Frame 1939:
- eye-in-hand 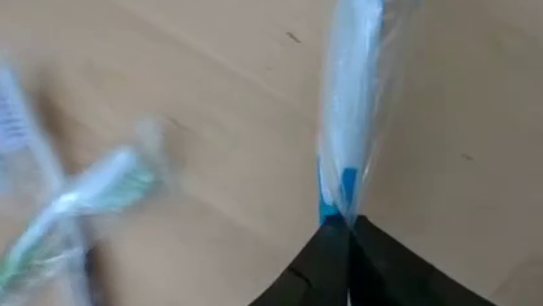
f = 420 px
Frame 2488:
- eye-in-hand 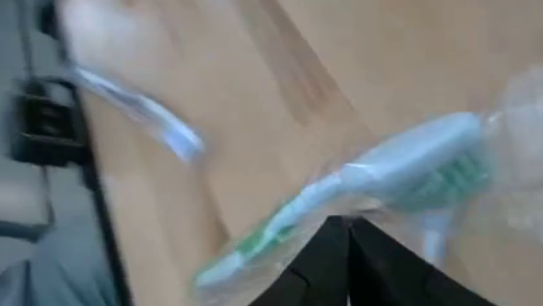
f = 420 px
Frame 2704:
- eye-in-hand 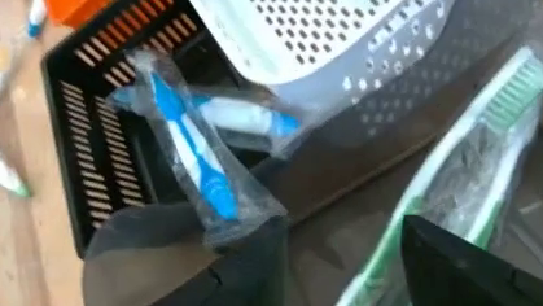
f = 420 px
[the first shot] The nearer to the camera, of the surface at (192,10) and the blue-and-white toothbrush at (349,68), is the blue-and-white toothbrush at (349,68).
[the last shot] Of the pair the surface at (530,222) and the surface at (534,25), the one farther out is the surface at (530,222).
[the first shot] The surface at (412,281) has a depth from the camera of 2.6 inches.
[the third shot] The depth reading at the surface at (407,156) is 8.0 inches.
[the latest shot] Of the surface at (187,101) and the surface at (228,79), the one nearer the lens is the surface at (187,101).
